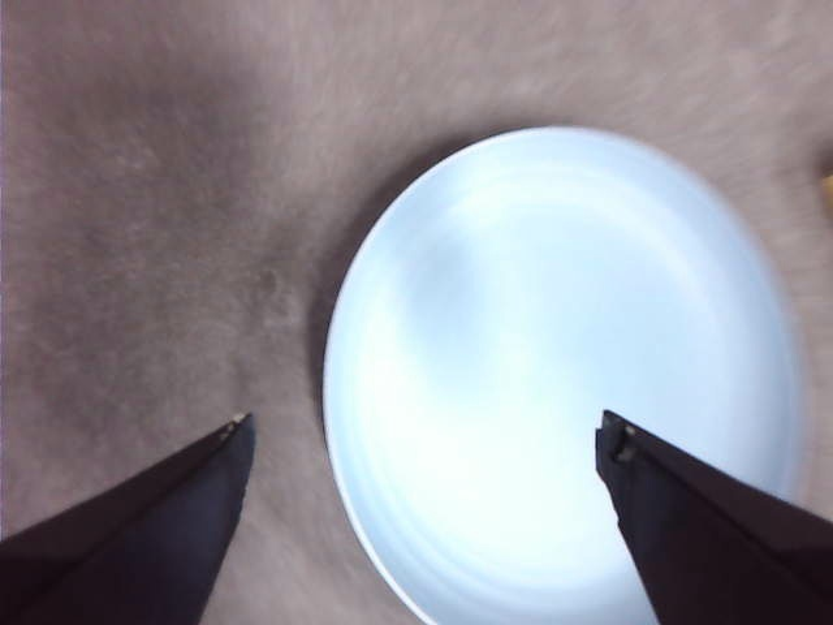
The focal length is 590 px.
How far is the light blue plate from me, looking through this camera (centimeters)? Approx. 24.6 centimetres.
